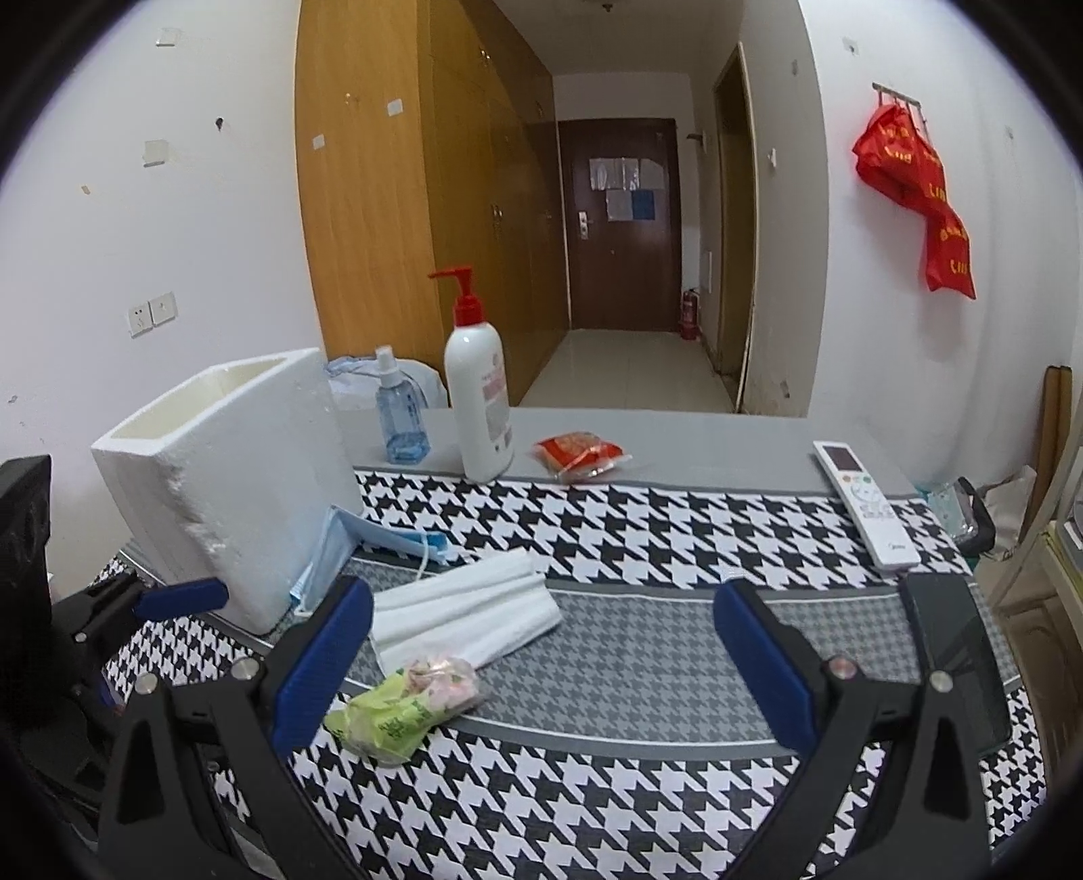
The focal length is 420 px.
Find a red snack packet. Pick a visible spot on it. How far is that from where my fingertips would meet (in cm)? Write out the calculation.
Where the fingertips would meet: pixel (545, 575), depth ≈ 12.9 cm
Red snack packet: pixel (573, 456), depth ≈ 38.4 cm
Forward = object depth - fingertip depth = 38.4 - 12.9 = 25.5 cm
Right of the fingertips ≈ 2.8 cm
Down from the fingertips ≈ -4.0 cm
Straight-line distance = √(forward² + right² + down²) = √(25.5² + 2.8² + (-4.0)²) = 26.0 cm
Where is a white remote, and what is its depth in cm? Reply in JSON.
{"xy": [881, 530], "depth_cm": 25.5}
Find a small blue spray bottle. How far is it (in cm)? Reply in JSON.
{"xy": [396, 399], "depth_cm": 40.9}
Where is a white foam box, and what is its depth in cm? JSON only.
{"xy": [223, 478], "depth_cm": 20.6}
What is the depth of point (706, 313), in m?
2.955
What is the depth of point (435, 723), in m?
0.181
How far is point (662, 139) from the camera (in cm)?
266.1
